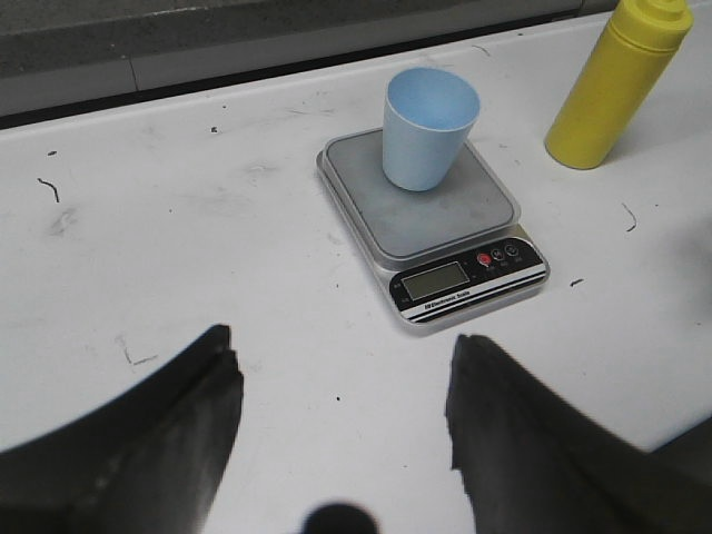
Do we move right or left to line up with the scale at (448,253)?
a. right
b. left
a. right
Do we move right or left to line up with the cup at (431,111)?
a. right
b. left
a. right
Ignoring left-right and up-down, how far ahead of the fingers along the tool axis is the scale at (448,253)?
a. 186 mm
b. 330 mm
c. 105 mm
b. 330 mm
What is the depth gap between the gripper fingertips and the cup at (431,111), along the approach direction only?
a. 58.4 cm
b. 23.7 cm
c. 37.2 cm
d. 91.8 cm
c. 37.2 cm
